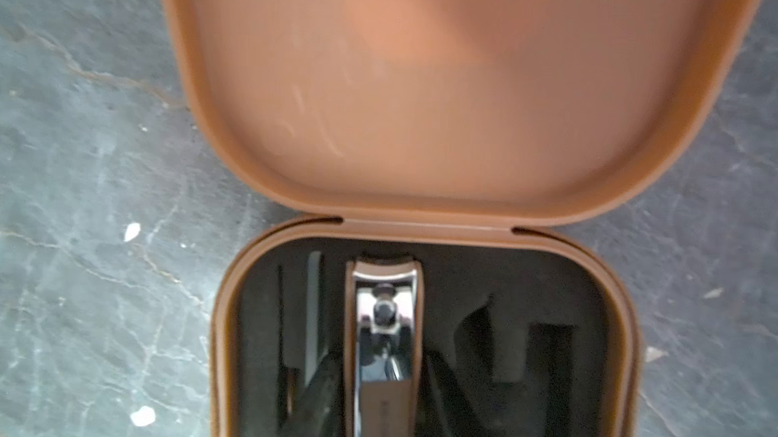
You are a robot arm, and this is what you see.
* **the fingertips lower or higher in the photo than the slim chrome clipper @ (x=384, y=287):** lower
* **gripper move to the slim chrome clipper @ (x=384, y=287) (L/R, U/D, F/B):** 1 mm to the left, 31 mm up and 2 mm forward
